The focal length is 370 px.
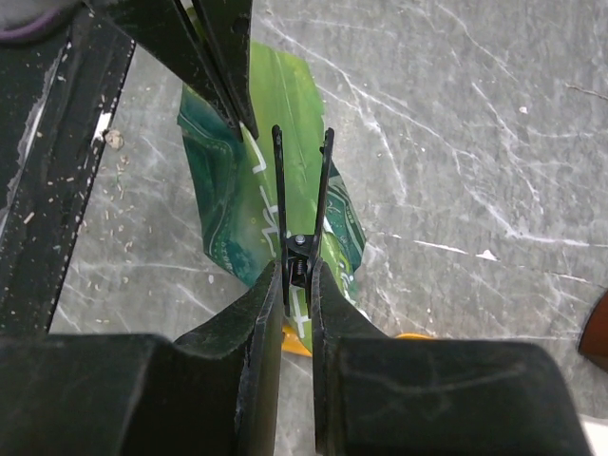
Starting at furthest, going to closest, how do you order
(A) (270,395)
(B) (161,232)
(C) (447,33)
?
(C) (447,33), (B) (161,232), (A) (270,395)

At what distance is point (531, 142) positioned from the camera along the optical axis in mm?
428

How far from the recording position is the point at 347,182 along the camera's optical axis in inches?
15.59

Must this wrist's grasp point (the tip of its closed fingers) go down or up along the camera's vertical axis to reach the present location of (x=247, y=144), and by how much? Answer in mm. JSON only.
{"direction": "up", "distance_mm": 63}

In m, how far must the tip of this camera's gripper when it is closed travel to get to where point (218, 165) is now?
0.17

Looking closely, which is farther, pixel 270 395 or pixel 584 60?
pixel 584 60

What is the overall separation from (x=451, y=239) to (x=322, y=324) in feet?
1.16

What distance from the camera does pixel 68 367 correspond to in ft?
0.10

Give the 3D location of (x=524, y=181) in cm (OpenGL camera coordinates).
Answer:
(24.4, 5.0, -42.2)

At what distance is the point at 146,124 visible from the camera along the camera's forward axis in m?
0.38

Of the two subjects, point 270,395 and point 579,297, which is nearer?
point 270,395

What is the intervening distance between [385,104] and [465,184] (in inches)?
4.92

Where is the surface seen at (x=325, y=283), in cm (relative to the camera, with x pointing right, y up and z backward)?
(0.4, -1.8, -11.8)

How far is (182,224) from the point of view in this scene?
37.1cm

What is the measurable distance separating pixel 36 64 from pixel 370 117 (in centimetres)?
34.0

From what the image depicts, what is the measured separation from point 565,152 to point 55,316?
1.876 ft

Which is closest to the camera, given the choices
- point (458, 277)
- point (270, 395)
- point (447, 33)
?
point (270, 395)

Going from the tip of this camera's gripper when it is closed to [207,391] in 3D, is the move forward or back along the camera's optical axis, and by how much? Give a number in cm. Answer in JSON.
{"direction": "back", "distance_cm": 9.9}

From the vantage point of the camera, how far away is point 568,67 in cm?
44.5

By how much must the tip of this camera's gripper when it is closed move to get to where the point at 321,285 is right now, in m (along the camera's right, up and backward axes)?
(0.009, 0.000, 0.033)

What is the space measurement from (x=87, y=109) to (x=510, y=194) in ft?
1.50

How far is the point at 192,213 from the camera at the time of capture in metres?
0.37

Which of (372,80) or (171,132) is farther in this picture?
(372,80)

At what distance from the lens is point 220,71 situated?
0.529 ft

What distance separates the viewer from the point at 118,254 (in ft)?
1.18

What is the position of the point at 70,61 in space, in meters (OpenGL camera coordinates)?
(-0.241, 0.165, -0.371)
